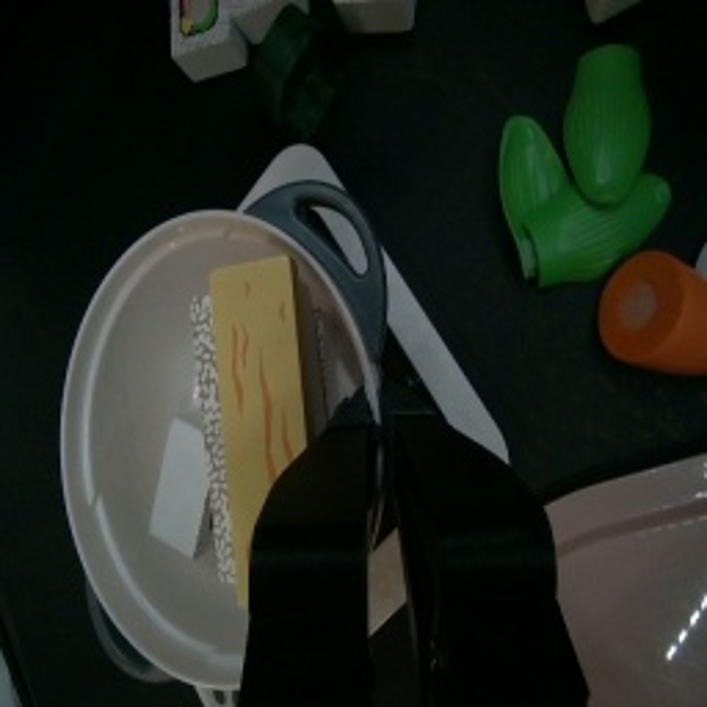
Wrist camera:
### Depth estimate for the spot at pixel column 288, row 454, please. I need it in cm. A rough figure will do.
Around 11 centimeters

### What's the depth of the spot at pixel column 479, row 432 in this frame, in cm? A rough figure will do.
Around 18 centimeters

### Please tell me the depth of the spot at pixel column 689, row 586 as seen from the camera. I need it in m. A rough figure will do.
Around 0.16 meters

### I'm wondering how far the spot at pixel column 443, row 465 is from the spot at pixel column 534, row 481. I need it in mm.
Around 110 millimeters

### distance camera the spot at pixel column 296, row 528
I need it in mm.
Around 74 millimeters

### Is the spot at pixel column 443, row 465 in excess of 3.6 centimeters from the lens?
Yes

